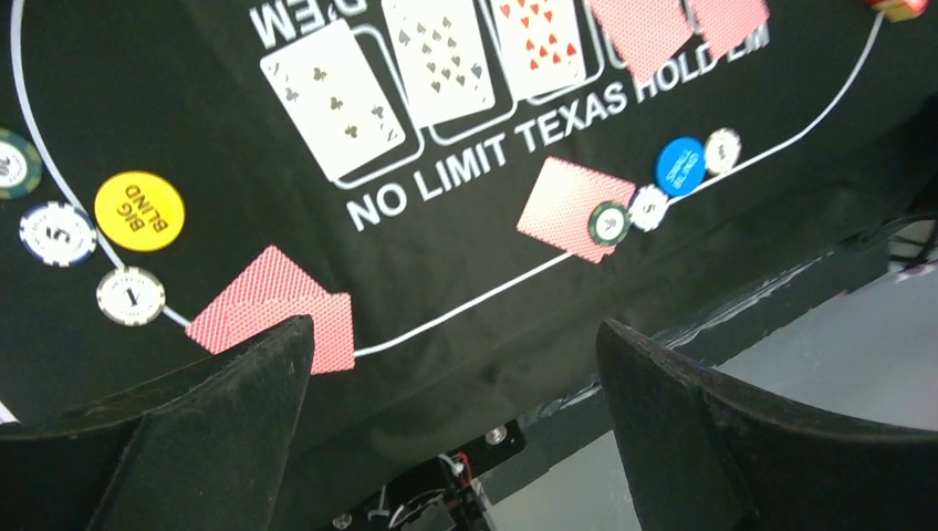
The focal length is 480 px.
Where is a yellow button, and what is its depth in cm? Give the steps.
Location: (137, 211)
Edges: (122, 245), (156, 176)
Span in the image = √((156 - 122)² + (245 - 176)²) = 77 px
Physical span ≈ 5.1 cm
Distance from the camera = focal length × physical span / span in the image = 480 × 5.1 / 77 = 31.8 cm
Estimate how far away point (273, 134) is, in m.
0.320
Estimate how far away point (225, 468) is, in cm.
9.4
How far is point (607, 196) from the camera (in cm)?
40.5
